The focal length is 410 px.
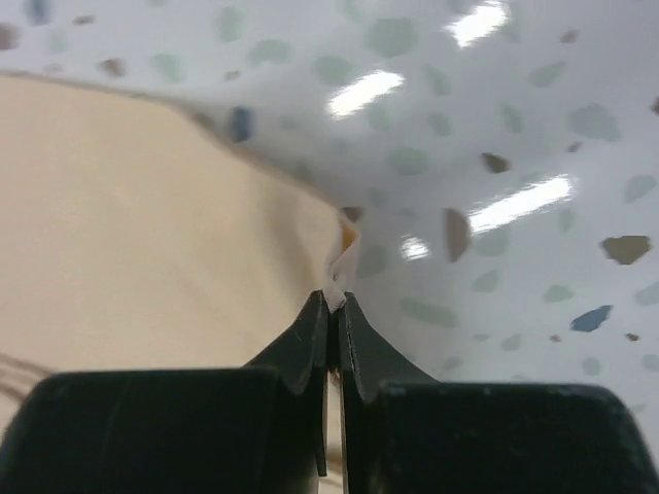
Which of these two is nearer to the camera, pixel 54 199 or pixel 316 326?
pixel 316 326

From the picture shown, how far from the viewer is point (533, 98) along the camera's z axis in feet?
0.508

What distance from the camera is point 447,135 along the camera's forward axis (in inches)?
6.53

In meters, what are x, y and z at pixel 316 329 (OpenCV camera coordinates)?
(-0.005, 0.020, 0.105)

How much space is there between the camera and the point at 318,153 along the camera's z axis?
0.178m

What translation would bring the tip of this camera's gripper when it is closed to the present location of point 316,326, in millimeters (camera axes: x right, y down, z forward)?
(-4, 1, -42)

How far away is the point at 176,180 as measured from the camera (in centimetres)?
19.0

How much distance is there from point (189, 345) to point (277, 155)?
4.90 inches

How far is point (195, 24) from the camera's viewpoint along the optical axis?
0.539 ft

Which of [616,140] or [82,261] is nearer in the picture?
[616,140]

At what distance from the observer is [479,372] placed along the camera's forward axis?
212mm

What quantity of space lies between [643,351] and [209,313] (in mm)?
218

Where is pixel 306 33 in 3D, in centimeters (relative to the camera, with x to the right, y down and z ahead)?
(-1.2, -8.7, 15.9)

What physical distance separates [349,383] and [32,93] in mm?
208

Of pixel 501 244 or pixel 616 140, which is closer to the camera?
pixel 616 140

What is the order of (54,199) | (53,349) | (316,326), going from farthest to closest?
(53,349) > (54,199) > (316,326)

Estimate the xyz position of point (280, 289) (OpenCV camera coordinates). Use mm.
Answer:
(-29, 18, 203)

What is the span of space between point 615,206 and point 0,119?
28.3cm

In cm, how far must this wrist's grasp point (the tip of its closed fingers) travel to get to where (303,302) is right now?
5.5

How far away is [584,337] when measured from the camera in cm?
19.3

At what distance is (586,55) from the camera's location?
0.480 ft

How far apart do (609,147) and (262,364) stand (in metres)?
0.157

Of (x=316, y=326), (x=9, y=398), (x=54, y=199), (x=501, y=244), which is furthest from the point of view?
(x=9, y=398)

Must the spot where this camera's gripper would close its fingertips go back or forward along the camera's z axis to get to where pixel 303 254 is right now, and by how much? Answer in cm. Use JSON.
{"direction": "forward", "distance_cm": 4.2}

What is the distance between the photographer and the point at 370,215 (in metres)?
0.186

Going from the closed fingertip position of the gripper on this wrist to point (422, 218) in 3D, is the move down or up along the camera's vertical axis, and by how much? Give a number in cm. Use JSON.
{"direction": "up", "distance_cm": 3.4}

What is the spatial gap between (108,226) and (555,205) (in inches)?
8.45
